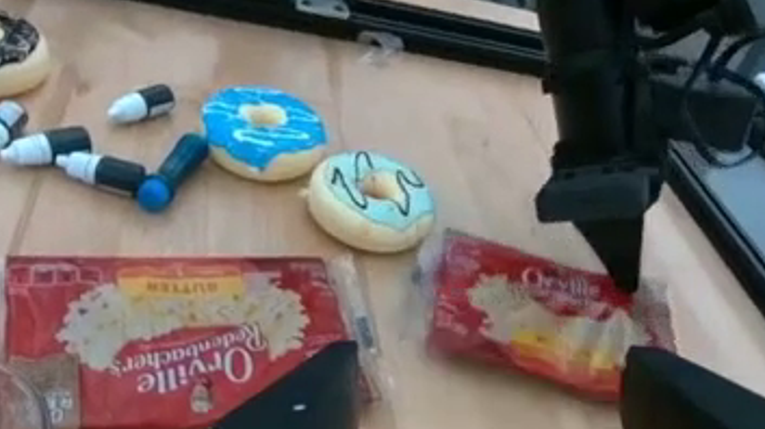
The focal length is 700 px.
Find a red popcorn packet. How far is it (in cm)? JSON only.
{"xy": [529, 313], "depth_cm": 41.0}
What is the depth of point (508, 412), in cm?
37.7
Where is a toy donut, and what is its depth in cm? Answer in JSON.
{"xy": [369, 200], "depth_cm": 43.4}
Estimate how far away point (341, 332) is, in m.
0.37
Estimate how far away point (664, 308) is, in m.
0.46
